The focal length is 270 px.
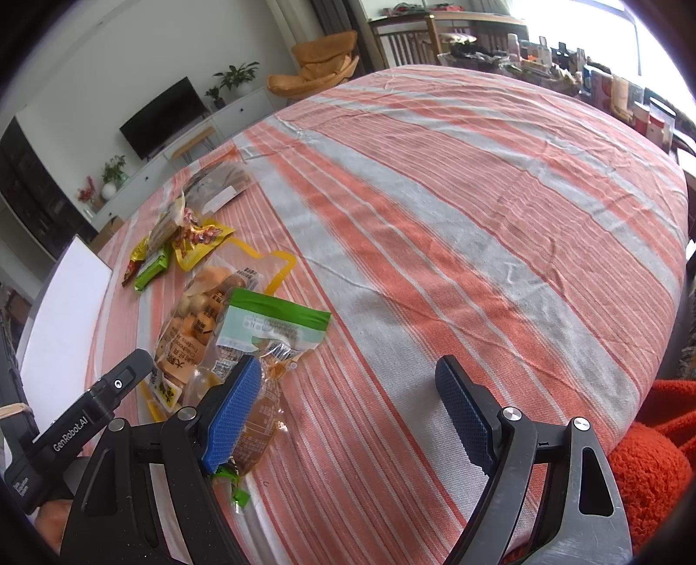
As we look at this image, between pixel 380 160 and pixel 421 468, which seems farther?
pixel 380 160

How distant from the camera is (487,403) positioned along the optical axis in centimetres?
7.4

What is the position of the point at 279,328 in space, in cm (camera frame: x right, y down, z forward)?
(-3.6, 2.2, 14.3)

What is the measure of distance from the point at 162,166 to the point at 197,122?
0.58 meters

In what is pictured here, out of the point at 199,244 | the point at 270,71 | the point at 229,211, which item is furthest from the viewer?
the point at 270,71

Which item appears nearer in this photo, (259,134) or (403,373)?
(403,373)

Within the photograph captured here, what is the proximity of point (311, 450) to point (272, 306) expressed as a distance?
0.08 m

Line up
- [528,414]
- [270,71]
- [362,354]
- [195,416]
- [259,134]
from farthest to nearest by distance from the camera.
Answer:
[270,71] → [259,134] → [362,354] → [528,414] → [195,416]

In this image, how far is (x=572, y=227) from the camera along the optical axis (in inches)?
5.08

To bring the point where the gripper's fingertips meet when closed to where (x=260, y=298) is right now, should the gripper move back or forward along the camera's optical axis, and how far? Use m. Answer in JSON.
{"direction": "forward", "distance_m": 0.019}

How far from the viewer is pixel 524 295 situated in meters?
0.12

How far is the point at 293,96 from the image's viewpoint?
149.9 cm

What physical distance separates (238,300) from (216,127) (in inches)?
110.62

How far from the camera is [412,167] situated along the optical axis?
21.5 centimetres

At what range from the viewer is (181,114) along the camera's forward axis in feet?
6.30

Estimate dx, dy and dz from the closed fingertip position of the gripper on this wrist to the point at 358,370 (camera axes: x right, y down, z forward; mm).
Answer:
(6, 5, 1)

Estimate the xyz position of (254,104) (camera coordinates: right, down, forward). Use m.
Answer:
(-0.901, -1.842, 2.115)

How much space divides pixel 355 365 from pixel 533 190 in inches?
7.21

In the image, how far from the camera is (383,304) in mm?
147

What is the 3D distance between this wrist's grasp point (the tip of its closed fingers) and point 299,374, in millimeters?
29

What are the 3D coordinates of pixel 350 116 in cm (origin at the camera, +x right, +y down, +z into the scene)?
(0.9, -25.3, 33.7)

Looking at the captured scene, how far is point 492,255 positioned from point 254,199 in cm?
23.9

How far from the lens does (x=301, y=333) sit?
0.14 metres

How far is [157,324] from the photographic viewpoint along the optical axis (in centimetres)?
20.8

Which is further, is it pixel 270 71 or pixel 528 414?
pixel 270 71

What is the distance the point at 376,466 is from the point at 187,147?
2736mm

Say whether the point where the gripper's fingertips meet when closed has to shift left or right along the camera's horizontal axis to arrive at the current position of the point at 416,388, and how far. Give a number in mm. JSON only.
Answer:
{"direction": "right", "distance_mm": 32}
